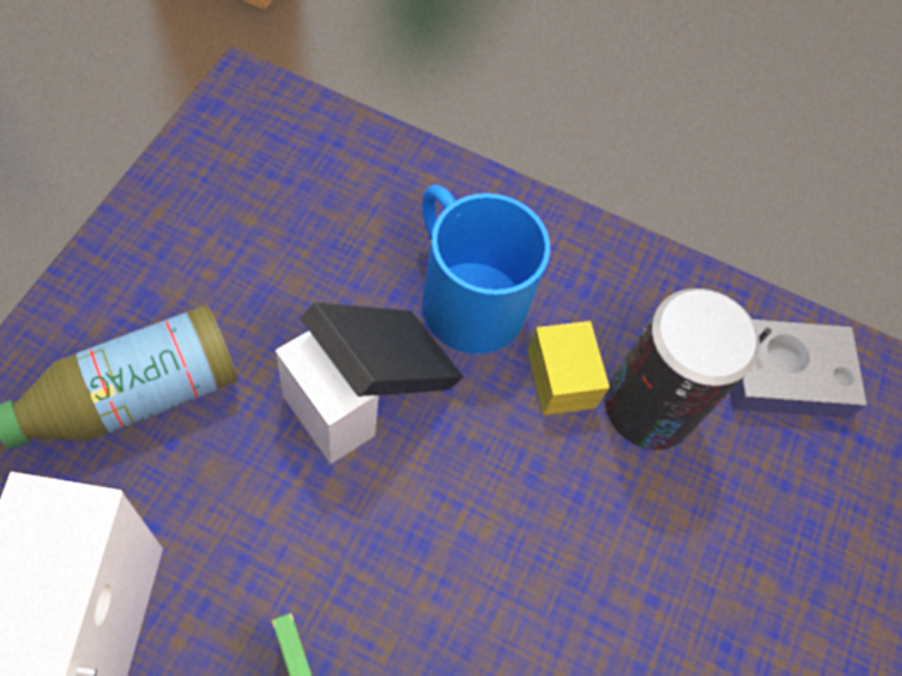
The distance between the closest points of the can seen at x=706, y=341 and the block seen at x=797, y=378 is 29 millimeters.
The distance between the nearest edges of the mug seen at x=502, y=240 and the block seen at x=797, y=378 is 151 millimeters.
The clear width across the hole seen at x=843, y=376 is 15 millimeters.
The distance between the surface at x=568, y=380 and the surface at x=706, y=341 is 107 millimeters.
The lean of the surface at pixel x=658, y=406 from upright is 0°.
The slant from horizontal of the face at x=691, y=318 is 0°.
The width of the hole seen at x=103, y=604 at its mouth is 21 millimeters.
